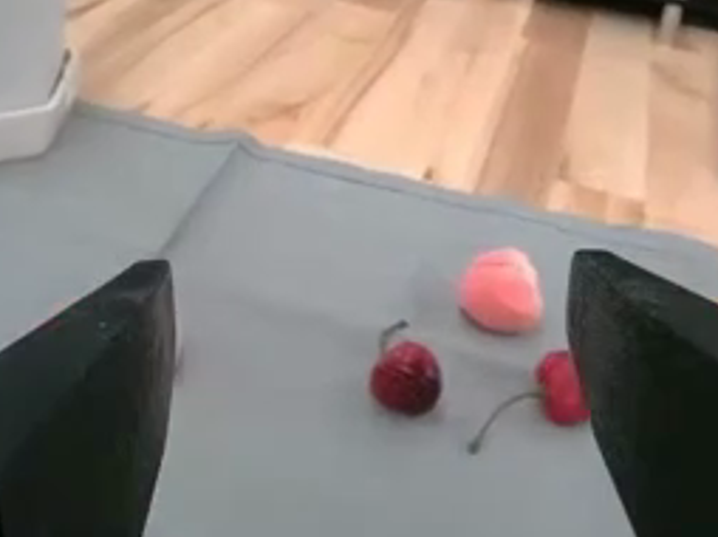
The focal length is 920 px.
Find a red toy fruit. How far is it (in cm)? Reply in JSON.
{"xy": [402, 380], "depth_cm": 30.3}
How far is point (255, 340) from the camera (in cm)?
33.5
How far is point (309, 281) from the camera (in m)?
0.370
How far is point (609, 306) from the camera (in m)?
0.094
